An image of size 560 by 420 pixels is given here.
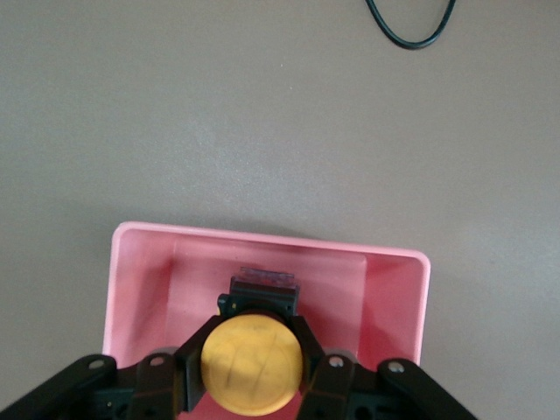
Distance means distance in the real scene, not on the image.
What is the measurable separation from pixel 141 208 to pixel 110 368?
128 mm

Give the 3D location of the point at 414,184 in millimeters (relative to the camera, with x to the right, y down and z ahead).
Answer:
(88, -18, 225)

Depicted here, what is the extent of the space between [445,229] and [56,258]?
0.835 ft

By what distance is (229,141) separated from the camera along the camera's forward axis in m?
0.220

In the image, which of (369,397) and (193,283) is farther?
(193,283)

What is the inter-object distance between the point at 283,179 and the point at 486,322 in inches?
6.57

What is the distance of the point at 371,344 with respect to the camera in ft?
0.661

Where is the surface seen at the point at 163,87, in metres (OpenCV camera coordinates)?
(-0.077, -0.081, 0.218)

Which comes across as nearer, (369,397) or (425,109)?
(369,397)

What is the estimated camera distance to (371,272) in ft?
0.701

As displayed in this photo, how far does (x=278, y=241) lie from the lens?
158 mm

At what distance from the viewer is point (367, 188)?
0.224m

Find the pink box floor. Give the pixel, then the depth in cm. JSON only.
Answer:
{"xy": [385, 298], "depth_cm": 19.1}

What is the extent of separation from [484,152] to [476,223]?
0.159 feet

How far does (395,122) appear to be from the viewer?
22.5cm

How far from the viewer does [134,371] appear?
0.112 m

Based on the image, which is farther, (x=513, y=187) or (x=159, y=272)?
(x=513, y=187)

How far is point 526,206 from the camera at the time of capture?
229 mm
